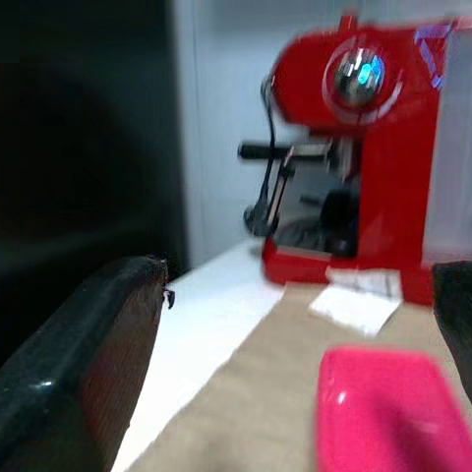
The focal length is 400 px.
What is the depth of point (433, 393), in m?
0.185
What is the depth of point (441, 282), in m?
0.096
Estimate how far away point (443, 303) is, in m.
0.095
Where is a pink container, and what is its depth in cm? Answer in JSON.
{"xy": [384, 418], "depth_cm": 17.0}
